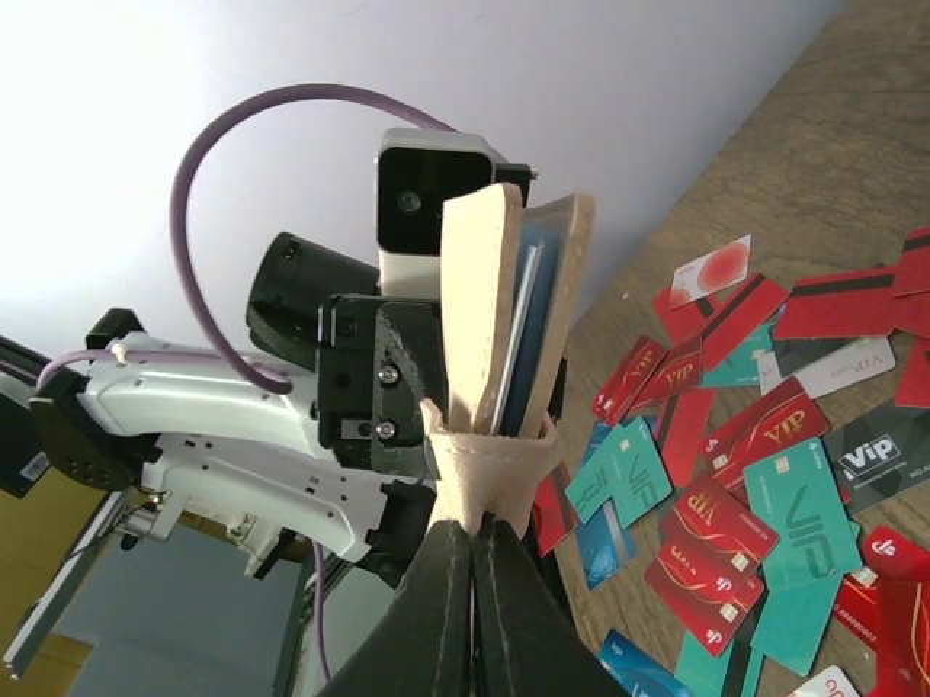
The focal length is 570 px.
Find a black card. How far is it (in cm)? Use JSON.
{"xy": [879, 453], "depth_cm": 31.7}
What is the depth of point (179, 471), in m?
0.453
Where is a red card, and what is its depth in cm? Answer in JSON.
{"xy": [760, 296], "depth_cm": 45.9}
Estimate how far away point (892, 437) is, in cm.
31.5
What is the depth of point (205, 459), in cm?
46.0
